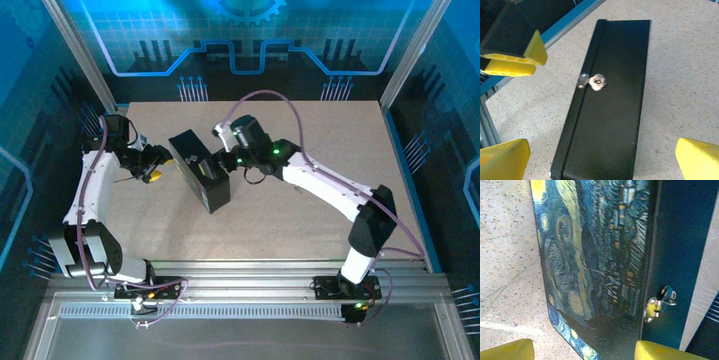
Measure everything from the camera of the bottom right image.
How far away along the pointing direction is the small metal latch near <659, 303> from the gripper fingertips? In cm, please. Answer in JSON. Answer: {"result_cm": 5.0}
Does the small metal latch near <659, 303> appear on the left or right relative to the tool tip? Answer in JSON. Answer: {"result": "right"}
